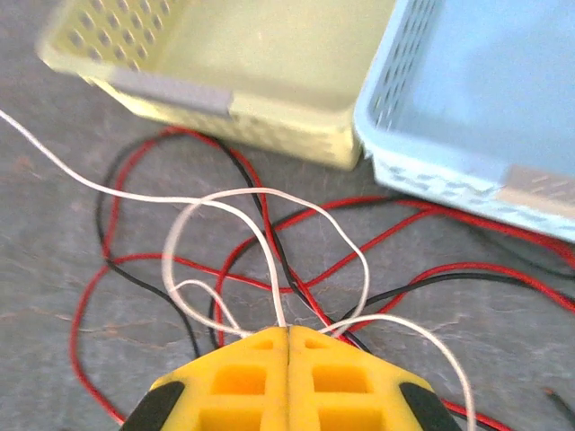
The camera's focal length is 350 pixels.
Let me know the depth of point x=158, y=233. Tell me briefly.

Somewhere near 10.2 in.

Camera distance of point x=214, y=78? Tell me briefly.

It's 11.1 in away.

What distance is there between point x=471, y=235 and point x=2, y=245? Tell me briefly.

Around 14.1 in, point to point.

Tell which is farther away: point x=471, y=235 or point x=155, y=152. Tell me briefly.

Point x=155, y=152 is more distant.

Give the 3D distance separating point x=214, y=78 and point x=196, y=152. Tell me briefly.

My estimate is 2.5 in.

